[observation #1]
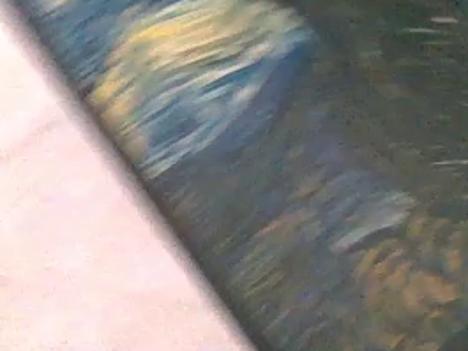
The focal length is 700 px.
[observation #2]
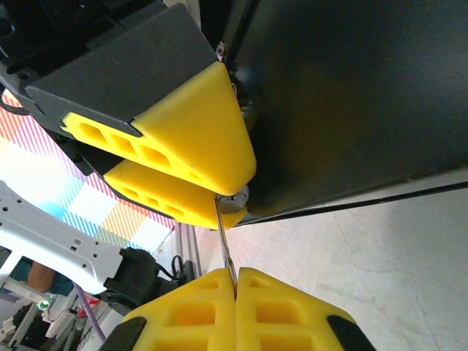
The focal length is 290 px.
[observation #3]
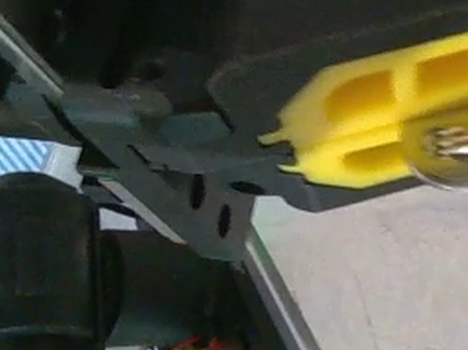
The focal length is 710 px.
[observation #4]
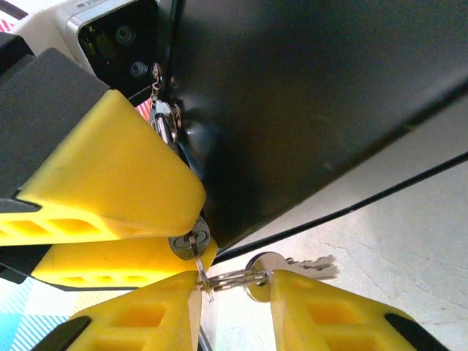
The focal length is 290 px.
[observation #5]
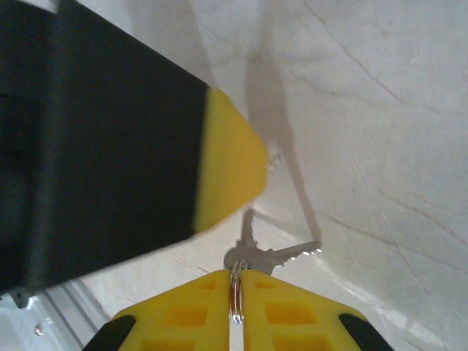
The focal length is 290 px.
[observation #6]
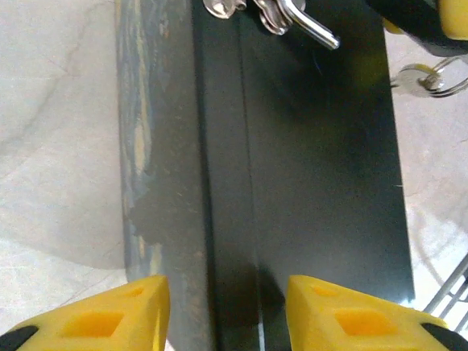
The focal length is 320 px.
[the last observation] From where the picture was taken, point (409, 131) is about 39.3cm away.
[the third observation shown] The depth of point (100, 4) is 9.5cm.
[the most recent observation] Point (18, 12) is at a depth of 23.0cm.
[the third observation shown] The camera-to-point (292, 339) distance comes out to 35.9cm.
